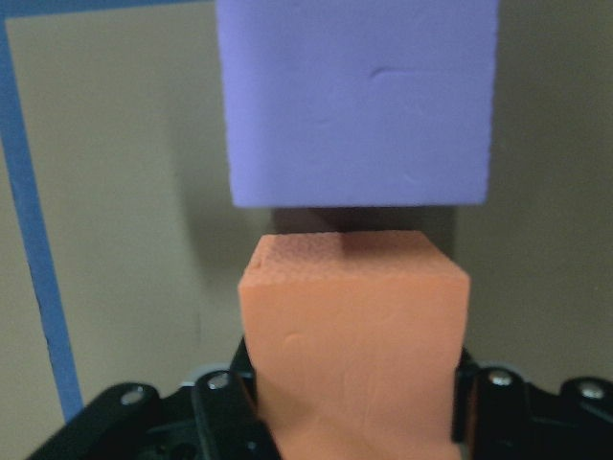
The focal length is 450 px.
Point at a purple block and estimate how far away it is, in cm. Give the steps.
Position in the image: (357, 101)
Edge pixels: (224, 103), (491, 103)
Span in pixels = 491 - 224 = 267 px
Physical span: about 5.8 cm
Depth = focal length * physical span / span in pixels = 450 * 5.8 / 267 = 9.8 cm
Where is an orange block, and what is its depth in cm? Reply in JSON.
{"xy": [355, 335], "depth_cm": 11.1}
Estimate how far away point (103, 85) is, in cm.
16.0
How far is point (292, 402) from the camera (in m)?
0.12
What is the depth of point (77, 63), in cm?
15.8
